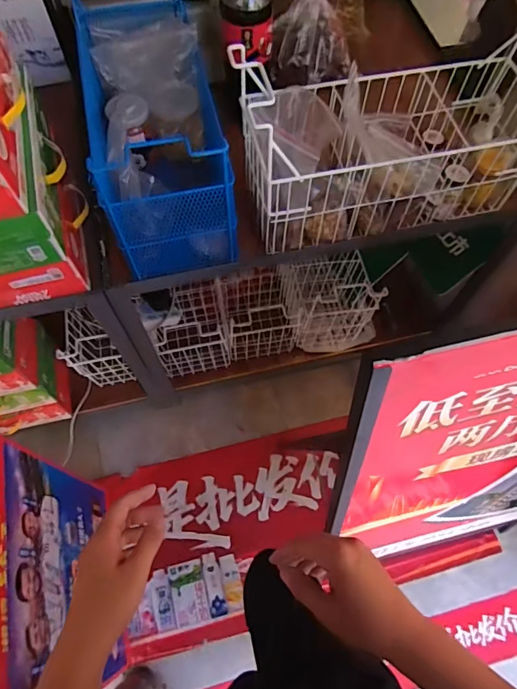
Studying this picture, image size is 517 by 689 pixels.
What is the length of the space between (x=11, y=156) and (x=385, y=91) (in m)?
0.638

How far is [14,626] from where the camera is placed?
609 mm

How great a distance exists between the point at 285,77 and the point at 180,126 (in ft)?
0.915

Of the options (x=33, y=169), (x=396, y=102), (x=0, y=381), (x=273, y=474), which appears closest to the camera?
(x=33, y=169)

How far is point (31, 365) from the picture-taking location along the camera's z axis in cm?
101.7

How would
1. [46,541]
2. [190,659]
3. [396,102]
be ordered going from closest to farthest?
[46,541], [396,102], [190,659]

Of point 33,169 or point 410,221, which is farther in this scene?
point 410,221

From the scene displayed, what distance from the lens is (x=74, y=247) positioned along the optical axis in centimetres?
80.4

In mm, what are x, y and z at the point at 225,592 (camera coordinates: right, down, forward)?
(-85, 644, 1131)

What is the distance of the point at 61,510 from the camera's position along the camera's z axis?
2.712ft

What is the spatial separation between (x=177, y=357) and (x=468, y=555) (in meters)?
0.997

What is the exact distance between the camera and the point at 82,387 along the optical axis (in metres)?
1.180

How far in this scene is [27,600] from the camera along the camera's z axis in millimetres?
654

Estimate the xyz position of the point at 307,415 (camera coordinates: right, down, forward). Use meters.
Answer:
(0.155, 0.226, 1.397)

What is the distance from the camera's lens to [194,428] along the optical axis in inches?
50.80

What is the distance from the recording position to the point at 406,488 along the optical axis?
4.537 feet

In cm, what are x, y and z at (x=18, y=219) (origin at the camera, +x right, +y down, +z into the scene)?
(-33.7, -17.4, 64.5)

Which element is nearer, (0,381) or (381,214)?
(381,214)

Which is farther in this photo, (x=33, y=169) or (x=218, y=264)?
(x=218, y=264)

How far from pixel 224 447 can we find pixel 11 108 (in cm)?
93.1

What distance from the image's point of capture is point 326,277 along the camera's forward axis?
1.313 meters

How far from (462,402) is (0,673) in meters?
0.673

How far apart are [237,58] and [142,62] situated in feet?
0.845
